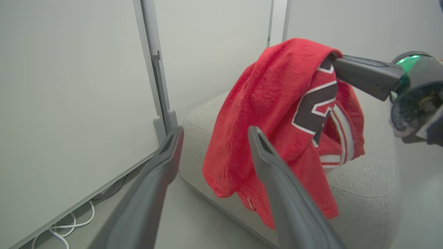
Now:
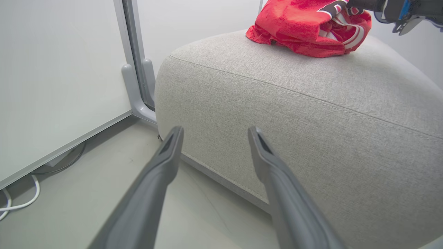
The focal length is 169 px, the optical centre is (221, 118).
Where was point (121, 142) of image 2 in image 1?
hidden
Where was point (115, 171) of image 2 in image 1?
hidden
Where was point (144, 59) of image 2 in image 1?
[170, 110]
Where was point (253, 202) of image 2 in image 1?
[248, 229]
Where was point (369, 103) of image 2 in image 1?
hidden
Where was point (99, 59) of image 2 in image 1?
[138, 116]
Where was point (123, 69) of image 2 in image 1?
[154, 120]
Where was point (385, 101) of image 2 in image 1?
hidden
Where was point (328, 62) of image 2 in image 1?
hidden
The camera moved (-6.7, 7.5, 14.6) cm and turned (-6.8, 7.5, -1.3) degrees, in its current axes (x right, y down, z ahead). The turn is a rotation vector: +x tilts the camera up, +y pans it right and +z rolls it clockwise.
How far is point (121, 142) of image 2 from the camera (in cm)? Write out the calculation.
In image 1: hidden, so can't triangulate
Estimated depth ≈ 59.0 cm
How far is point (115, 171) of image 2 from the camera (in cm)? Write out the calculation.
In image 1: hidden, so can't triangulate
Estimated depth ≈ 49.6 cm
